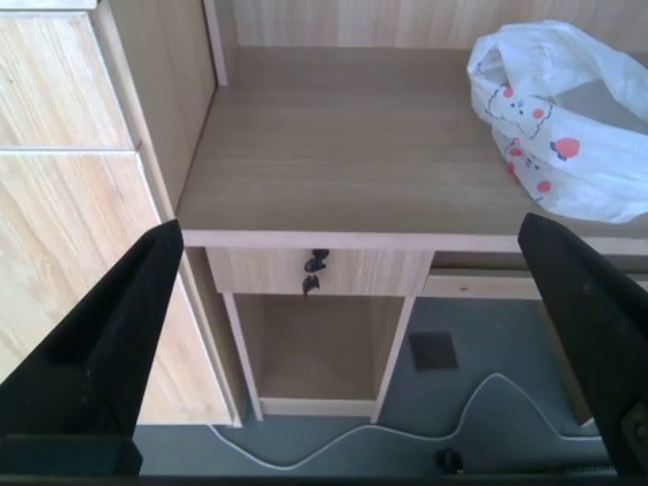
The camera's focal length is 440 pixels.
Between the bag @ (590,122) and the spot at pixel (192,60), the one lying at greater depth is the spot at pixel (192,60).
The z-distance from the camera to the spot at pixel (290,231) is 52.0 cm.
From where the picture was taken, the spot at pixel (176,196) is about 53.3 cm away.
From the lens, the spot at pixel (350,415) is about 105.8 cm away.
Of the spot at pixel (473,397) and the spot at pixel (18,381), the lower depth value goes to the spot at pixel (18,381).
